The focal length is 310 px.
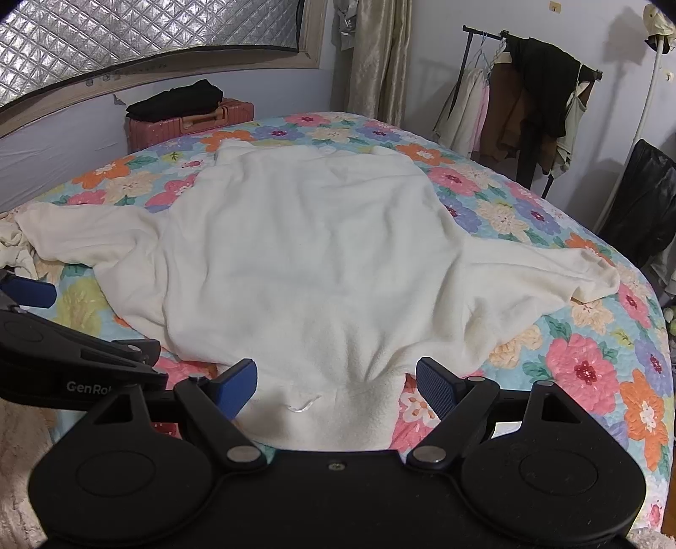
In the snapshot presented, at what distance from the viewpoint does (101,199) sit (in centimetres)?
53.7

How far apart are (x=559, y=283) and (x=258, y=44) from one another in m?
1.31

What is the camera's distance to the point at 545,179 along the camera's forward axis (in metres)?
1.00

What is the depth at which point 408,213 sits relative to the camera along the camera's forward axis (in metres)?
0.54

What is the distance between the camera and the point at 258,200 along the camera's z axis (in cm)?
52.5

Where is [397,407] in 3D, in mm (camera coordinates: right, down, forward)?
(55, 99, 260)

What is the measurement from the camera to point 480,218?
0.61 m

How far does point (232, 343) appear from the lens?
31.1 centimetres

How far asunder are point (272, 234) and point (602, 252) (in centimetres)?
84.3

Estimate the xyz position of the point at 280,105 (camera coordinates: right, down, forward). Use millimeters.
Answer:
(-261, -916, 1326)

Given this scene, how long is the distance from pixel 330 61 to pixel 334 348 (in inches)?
64.48

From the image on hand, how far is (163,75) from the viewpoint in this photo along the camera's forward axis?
2.760ft

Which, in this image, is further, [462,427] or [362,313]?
[362,313]

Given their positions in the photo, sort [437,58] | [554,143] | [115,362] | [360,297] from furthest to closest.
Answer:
[437,58] > [554,143] > [360,297] > [115,362]

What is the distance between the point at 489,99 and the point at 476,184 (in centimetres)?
53.5

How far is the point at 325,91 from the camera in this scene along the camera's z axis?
144.7 centimetres

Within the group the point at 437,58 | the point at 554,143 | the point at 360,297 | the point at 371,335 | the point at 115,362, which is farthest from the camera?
the point at 437,58

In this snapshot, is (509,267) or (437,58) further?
(437,58)

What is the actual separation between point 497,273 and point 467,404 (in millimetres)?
453

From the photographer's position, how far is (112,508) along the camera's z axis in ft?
0.11

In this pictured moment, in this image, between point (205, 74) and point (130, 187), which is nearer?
point (130, 187)

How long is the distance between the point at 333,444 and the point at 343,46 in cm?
170.4

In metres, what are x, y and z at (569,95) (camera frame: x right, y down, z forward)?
(0.848, -0.716, 0.725)
